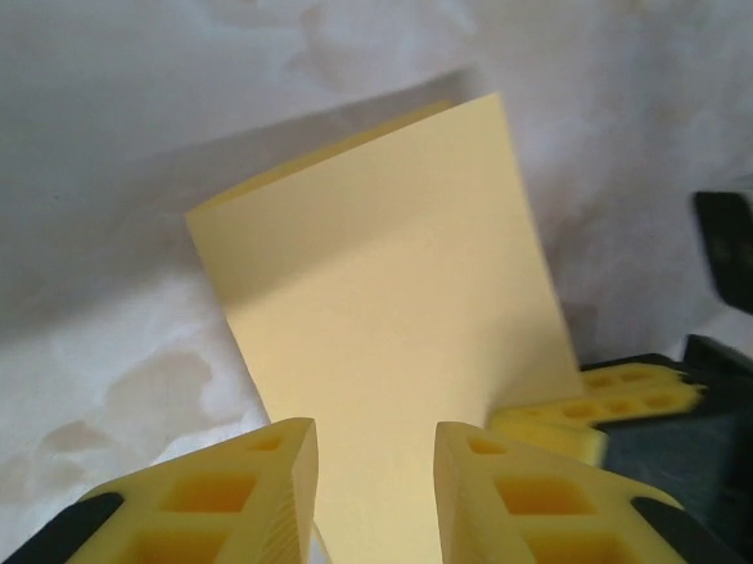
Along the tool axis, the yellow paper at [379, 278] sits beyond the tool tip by 6 centimetres.
